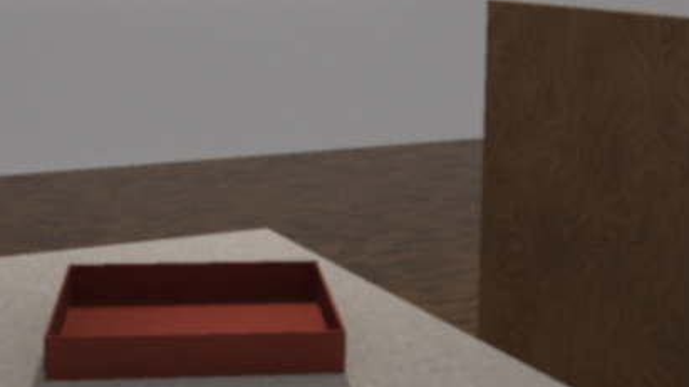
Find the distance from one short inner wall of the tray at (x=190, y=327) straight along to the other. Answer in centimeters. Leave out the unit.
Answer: 22
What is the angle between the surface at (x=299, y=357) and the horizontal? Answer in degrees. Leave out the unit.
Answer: 90
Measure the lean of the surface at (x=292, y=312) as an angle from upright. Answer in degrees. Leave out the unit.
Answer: 90
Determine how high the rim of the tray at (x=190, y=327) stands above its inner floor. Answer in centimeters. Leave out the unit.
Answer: 3
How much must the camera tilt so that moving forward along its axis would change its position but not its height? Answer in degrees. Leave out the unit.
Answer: 12
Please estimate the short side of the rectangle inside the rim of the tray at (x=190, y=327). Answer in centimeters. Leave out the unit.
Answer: 20
